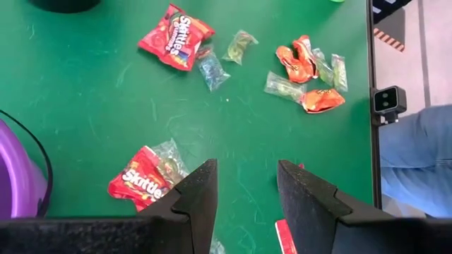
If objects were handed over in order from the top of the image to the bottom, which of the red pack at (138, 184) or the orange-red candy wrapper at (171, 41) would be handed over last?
The red pack
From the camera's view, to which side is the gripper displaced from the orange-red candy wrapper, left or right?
Right
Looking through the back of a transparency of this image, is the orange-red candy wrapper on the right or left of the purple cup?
Left
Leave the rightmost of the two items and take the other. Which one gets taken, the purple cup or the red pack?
The purple cup
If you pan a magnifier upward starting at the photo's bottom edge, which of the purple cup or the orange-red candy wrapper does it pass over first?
The purple cup
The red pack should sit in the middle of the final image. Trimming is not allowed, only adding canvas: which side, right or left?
Left
